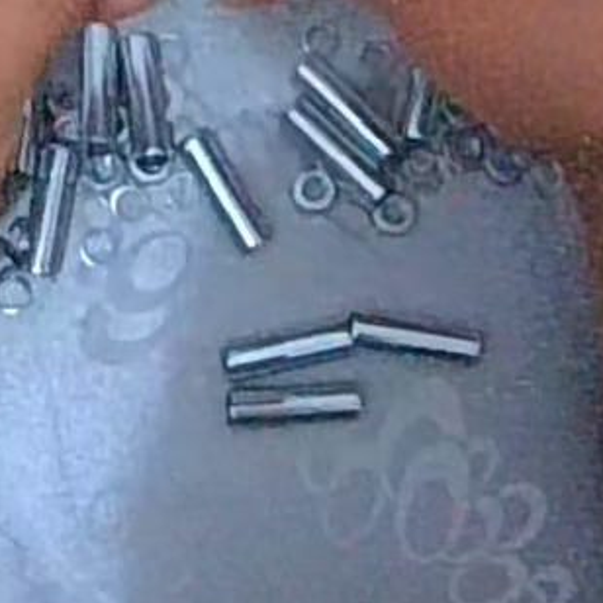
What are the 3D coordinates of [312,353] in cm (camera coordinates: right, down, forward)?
(0.3, 1.6, 39.0)

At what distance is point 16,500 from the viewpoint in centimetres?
37.9

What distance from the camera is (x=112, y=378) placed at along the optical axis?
38.8 cm

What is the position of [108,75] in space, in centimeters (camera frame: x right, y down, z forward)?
(-5.7, -6.7, 38.2)

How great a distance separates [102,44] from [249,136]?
2.05 inches

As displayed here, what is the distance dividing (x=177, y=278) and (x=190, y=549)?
0.267 ft

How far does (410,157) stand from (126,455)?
0.406ft

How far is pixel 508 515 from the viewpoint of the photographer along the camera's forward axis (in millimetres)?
402

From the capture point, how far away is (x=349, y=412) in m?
0.39

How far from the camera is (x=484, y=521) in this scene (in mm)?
401

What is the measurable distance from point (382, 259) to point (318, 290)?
22 mm

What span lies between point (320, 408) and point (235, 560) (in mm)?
53

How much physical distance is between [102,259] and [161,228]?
2.0 centimetres

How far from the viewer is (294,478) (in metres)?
0.39

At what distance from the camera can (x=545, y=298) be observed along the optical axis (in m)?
0.40

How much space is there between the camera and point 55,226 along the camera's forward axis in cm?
38.2

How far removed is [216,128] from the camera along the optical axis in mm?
394

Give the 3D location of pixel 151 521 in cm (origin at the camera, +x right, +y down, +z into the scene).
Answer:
(-4.5, 6.6, 38.7)
